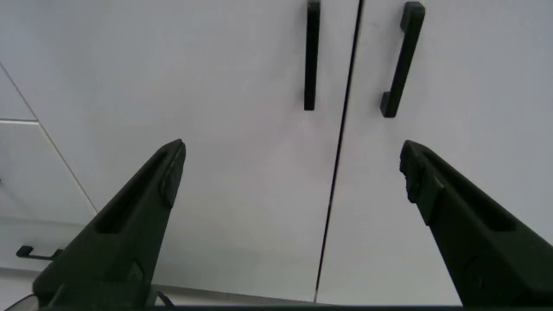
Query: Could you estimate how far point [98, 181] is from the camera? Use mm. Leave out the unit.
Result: 434
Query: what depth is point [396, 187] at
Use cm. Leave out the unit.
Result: 33
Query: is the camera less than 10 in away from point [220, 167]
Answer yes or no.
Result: no
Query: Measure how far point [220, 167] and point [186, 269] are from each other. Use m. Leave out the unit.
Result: 0.31
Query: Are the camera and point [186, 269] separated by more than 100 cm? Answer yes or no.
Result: no
